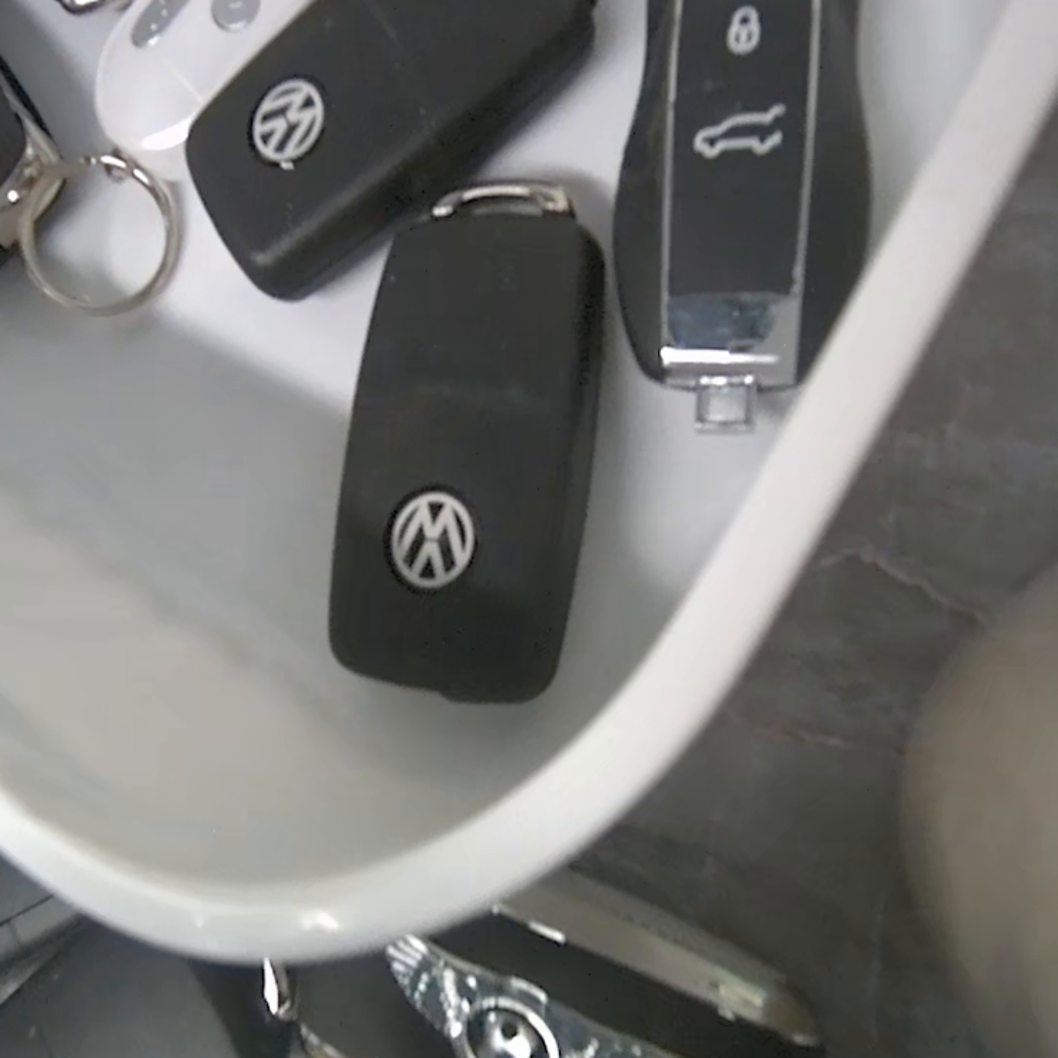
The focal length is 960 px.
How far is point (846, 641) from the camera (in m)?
0.128
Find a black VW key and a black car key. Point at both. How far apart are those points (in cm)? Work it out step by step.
Black VW key: pixel (479, 360), depth ≈ 13.0 cm
Black car key: pixel (450, 32), depth ≈ 14.1 cm
Gap in the image plane ≈ 4.8 cm
Depth gap = 14.1 − 13.0 = 1.1 cm
Straight-line distance = √(gap in the image plane² + depth gap²) = √(4.8² + 1.1²) = 4.9 cm
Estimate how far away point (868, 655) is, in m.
0.127
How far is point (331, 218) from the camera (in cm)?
14.4
